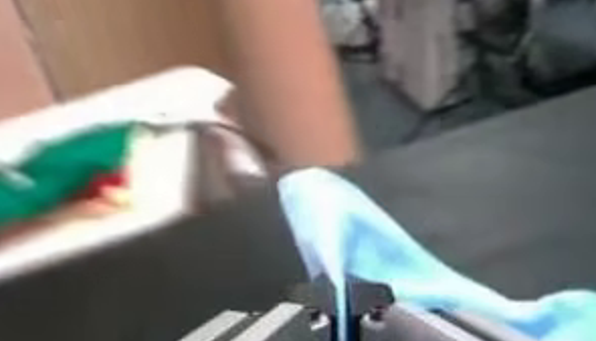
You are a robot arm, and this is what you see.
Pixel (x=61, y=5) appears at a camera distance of 5.3 feet.
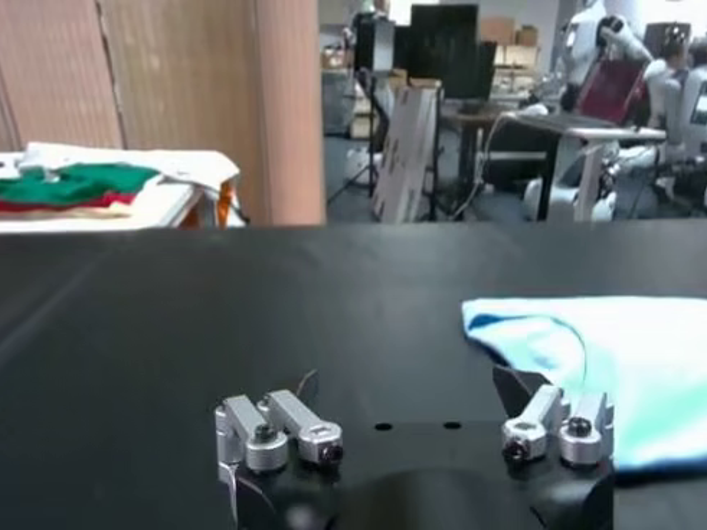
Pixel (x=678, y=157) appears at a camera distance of 6.1 feet.
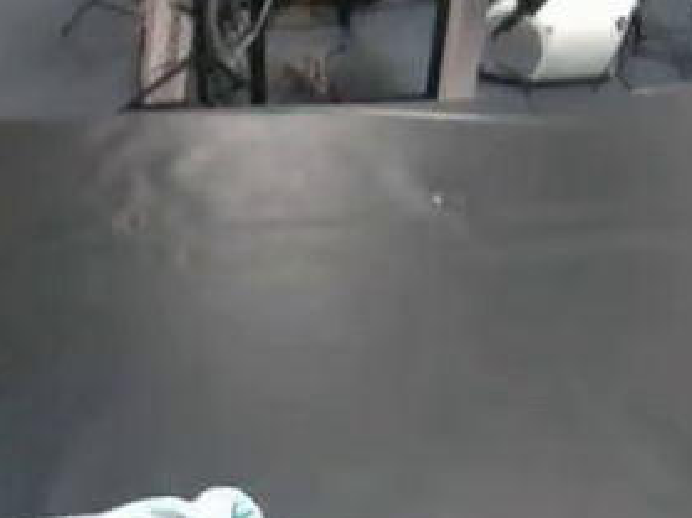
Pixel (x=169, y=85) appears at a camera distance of 7.8 feet.
